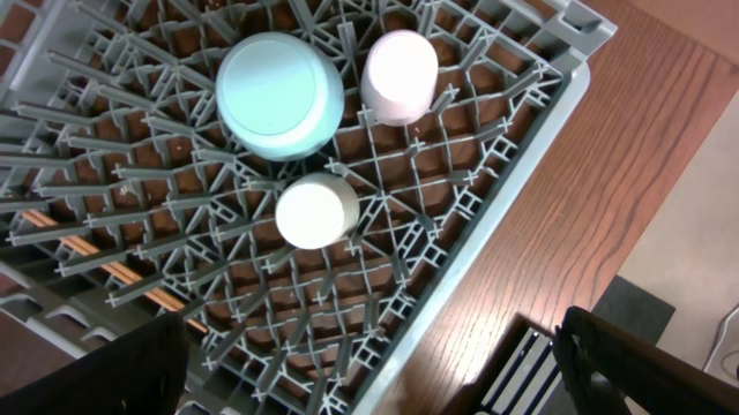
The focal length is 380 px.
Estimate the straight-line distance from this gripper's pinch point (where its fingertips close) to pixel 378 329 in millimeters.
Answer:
315

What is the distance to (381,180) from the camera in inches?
15.89

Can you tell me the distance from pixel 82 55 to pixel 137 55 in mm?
67

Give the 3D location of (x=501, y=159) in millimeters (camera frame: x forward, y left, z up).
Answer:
(396, -144, 49)

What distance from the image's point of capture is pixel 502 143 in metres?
0.396

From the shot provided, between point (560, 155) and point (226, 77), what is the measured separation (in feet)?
1.142

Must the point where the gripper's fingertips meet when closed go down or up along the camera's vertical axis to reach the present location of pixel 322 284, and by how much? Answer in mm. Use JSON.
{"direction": "down", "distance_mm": 50}

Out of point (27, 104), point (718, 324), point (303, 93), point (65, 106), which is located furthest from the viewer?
point (718, 324)

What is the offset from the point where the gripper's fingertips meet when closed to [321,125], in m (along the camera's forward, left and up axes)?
(0.239, 0.039, 0.107)

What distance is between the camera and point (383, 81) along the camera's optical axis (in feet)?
1.015

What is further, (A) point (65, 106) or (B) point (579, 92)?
(A) point (65, 106)

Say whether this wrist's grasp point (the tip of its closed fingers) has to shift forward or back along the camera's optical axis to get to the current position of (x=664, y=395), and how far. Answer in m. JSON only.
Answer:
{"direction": "back", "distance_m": 0.035}

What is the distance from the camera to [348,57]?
39.3cm

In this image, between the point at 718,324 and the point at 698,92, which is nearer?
the point at 698,92

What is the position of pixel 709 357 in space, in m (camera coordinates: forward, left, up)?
(1.192, -1.100, -0.489)

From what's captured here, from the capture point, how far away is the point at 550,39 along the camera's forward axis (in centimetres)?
35.9

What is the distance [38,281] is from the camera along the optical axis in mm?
384

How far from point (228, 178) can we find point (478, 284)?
0.303 meters

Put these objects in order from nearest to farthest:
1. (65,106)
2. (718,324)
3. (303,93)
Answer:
(303,93)
(65,106)
(718,324)

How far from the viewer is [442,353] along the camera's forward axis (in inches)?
16.83

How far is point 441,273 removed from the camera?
0.403m

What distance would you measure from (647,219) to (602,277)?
0.081m

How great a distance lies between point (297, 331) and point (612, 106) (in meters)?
0.422

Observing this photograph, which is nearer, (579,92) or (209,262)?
(579,92)

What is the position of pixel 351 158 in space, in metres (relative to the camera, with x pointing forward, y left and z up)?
(0.408, 0.016, 0.051)

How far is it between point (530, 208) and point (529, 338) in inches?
5.71

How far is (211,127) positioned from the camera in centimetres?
40.7
